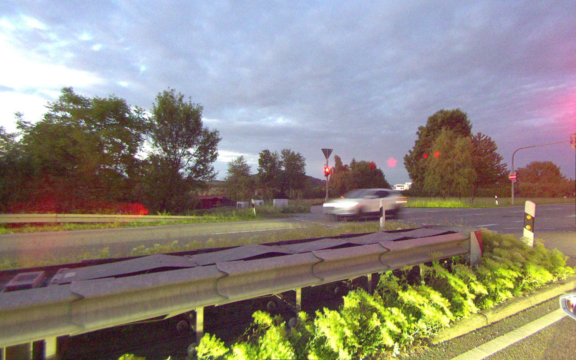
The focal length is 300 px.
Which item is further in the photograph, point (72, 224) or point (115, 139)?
point (115, 139)

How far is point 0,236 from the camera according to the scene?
9889mm

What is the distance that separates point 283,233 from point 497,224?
29.8ft

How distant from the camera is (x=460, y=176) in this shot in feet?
107

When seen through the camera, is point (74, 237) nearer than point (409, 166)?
Yes

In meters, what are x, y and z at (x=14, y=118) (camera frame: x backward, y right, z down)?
(-14.82, -13.84, -3.08)

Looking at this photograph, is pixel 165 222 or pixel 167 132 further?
pixel 167 132

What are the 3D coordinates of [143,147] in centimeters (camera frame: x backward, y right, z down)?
(-1677, -831, -190)

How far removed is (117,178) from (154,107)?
4234 mm

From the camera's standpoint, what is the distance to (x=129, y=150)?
54.1 feet

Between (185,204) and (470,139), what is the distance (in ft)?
120

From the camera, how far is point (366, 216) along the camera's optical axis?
49.3 ft

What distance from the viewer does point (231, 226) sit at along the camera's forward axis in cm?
1235

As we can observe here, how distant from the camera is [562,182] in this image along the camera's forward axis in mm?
78200

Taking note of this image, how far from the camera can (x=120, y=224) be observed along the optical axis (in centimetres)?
1271

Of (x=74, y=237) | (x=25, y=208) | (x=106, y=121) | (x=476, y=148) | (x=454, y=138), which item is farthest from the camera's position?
(x=454, y=138)

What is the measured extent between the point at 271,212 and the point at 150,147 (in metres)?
7.86

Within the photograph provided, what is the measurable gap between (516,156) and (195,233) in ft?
114

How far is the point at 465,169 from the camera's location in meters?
31.9

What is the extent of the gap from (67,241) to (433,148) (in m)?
33.9

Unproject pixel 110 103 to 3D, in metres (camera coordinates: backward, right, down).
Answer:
(-14.03, -8.55, -3.57)

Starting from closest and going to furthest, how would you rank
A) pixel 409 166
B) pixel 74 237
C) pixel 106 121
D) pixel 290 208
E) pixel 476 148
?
pixel 74 237 < pixel 106 121 < pixel 290 208 < pixel 476 148 < pixel 409 166

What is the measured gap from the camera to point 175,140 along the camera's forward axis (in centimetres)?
1852
